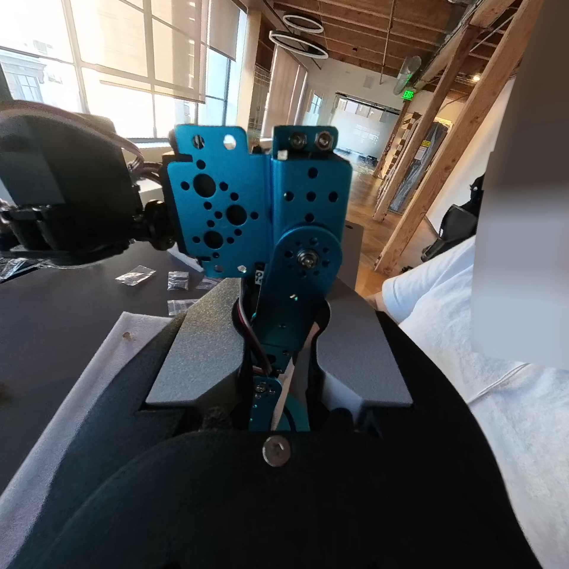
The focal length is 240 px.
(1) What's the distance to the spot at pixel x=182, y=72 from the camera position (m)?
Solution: Maybe 4.275 m.
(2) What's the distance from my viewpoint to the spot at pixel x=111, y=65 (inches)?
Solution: That's 127.9 in.
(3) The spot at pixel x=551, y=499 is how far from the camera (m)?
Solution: Roughly 0.174 m from the viewpoint.
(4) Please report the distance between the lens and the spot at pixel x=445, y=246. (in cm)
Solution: 275.8 cm, roughly.
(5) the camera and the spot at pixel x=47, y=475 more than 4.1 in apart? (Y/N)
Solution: Y
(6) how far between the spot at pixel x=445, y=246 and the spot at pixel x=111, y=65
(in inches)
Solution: Estimated: 194.7 in.
